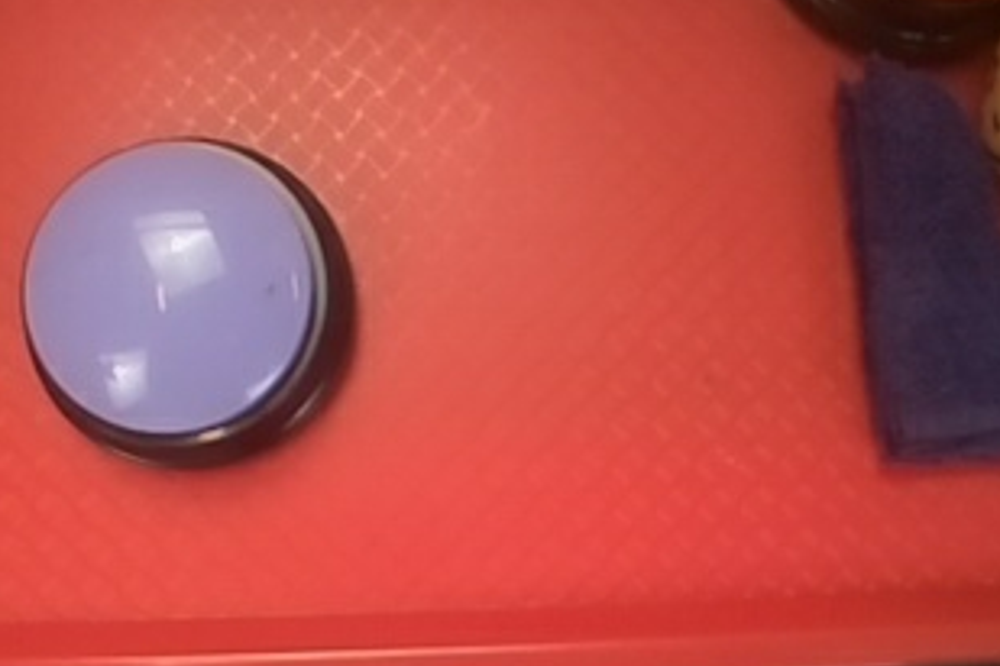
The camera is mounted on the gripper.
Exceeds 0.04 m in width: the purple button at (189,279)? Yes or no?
Yes
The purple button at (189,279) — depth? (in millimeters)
Its depth is about 265 mm.
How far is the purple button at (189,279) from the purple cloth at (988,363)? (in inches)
Close to 8.4 in.
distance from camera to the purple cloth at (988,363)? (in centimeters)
Looks like 28.5 cm.
